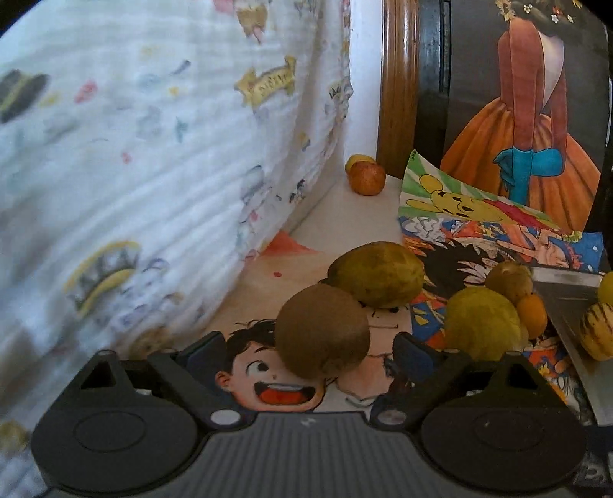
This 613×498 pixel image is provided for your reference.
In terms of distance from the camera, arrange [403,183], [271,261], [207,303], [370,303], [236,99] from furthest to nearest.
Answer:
1. [403,183]
2. [271,261]
3. [370,303]
4. [207,303]
5. [236,99]

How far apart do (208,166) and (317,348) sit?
0.329ft

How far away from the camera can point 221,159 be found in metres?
0.12

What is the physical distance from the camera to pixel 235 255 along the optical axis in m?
0.16

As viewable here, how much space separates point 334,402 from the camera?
149 mm

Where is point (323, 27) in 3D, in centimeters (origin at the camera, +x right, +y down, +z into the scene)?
(1.7, -26.9, 23.8)

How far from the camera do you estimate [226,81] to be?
0.353 feet

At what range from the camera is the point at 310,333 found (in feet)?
0.46

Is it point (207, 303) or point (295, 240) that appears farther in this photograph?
point (295, 240)

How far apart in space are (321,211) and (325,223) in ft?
0.12

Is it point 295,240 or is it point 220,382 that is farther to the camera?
point 295,240

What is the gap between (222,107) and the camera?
11.2 centimetres

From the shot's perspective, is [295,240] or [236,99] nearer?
[236,99]

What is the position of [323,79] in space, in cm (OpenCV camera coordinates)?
(1.6, -20.1, 25.9)

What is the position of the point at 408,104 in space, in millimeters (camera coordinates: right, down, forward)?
(197, -319, 471)

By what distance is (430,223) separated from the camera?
14.32 inches

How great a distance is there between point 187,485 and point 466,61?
88.3 centimetres

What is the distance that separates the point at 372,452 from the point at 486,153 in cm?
84.3

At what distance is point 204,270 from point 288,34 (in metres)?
0.16

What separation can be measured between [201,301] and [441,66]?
0.81 metres

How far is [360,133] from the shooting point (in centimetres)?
53.3

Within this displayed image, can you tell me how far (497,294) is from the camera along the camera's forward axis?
0.15m

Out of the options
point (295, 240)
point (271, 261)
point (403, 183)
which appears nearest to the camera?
point (271, 261)
